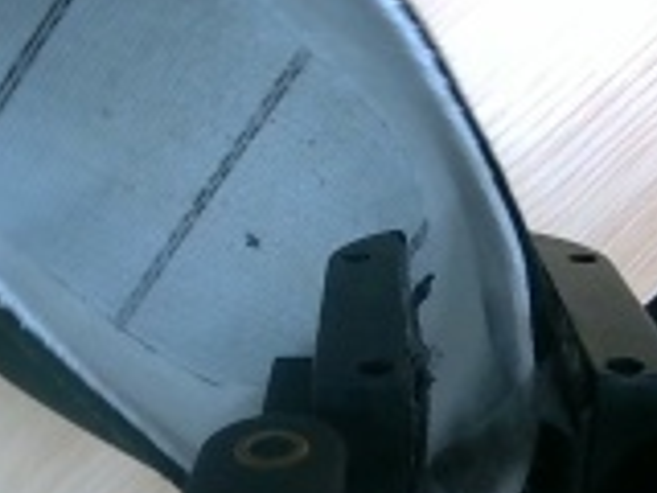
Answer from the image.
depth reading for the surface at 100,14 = 4.4 inches.
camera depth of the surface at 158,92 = 4.5 inches.
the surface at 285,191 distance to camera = 4.9 inches.
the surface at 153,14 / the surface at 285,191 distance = 1.1 inches.
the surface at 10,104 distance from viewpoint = 4.5 inches.
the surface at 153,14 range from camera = 4.5 inches.
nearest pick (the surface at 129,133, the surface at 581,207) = The surface at 129,133.
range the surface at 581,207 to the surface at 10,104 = 4.3 inches.
